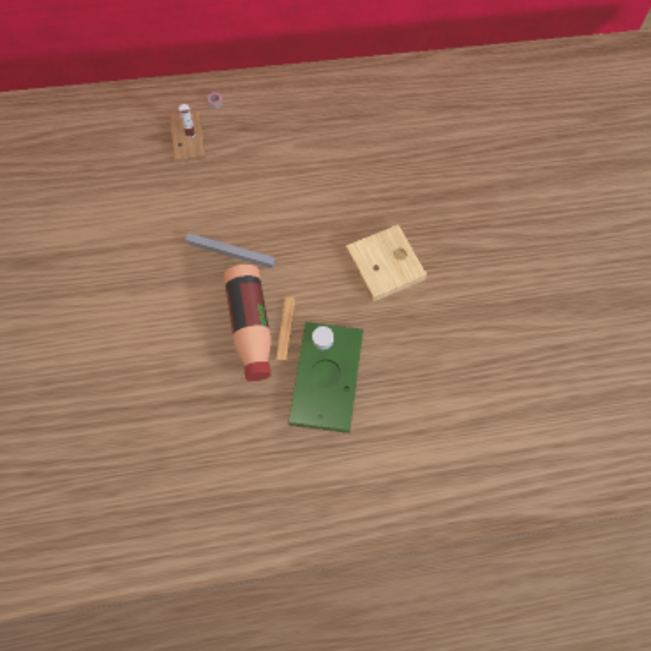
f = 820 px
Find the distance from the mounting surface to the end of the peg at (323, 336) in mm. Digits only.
13
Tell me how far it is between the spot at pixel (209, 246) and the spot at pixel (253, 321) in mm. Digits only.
133
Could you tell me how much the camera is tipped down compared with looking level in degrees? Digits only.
68
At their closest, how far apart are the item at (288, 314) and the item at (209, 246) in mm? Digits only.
43
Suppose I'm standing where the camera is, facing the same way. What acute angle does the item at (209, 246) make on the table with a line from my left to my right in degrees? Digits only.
17
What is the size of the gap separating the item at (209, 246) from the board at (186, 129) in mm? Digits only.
114
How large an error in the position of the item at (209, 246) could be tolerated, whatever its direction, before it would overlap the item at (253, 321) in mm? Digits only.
16
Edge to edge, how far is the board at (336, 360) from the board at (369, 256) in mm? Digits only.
43
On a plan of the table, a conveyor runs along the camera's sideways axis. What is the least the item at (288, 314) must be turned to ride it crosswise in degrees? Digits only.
5
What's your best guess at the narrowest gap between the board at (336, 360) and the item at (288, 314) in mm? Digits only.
15
